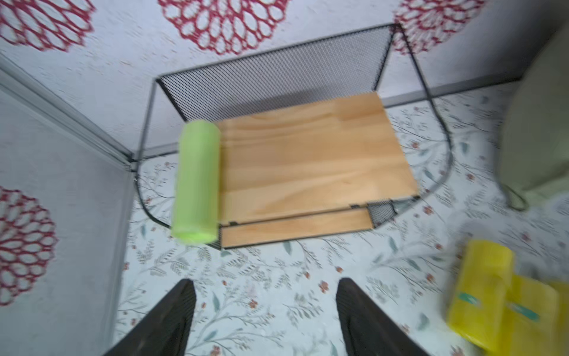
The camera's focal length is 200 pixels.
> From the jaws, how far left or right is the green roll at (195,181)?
Left by 79 mm
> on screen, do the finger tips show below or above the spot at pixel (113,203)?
Below
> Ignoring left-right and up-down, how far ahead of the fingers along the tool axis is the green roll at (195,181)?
Approx. 122 mm
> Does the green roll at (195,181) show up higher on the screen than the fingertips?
Yes
